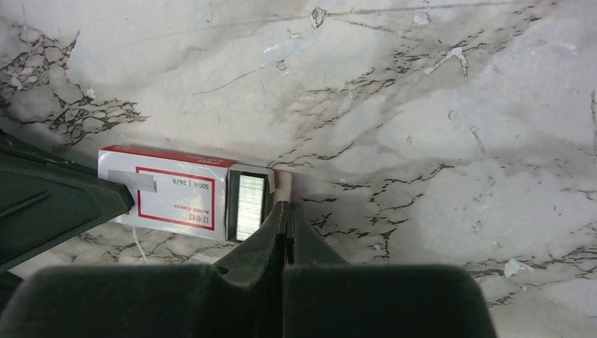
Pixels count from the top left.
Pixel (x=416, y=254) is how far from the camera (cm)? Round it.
14 centimetres.
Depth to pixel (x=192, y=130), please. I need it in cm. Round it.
16 centimetres.
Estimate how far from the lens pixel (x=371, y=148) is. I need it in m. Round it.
0.14 metres.
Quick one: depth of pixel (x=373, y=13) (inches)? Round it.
5 inches.
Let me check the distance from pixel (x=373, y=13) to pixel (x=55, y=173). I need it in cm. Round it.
16 centimetres.
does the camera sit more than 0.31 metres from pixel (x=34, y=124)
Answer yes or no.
No.
